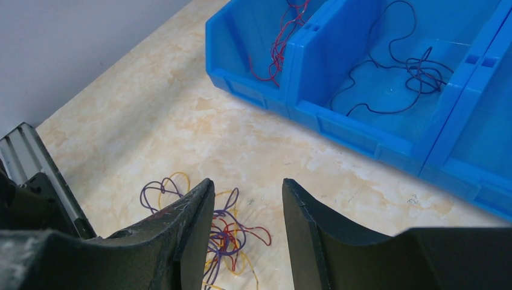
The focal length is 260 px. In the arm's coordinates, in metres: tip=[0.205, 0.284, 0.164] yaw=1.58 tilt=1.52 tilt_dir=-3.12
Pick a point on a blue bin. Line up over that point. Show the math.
Blue bin: at (468, 165)
Going straight down, the gripper lands at: (294, 254)
Error right in the image: about 0.157 m
Error up in the image: about 0.041 m
Image right, in the arm's axes = (cos(yaw), sin(yaw)) = (cos(1.58), sin(1.58)) = (-0.009, 1.000)
Image up, in the arm's axes = (-sin(yaw), cos(yaw)) = (-1.000, -0.009)
Move = error right * image right + error up * image up = 0.157 * (-0.009, 1.000) + 0.041 * (-1.000, -0.009) = (-0.042, 0.157) m
New position = tip + move = (0.205, 0.284) + (-0.042, 0.157) = (0.163, 0.441) m
Distance to move = sqrt((-0.042)^2 + 0.157^2) = 0.163 m
Lined up before the move (within 0.02 m)? 0.163 >= 0.02, so no
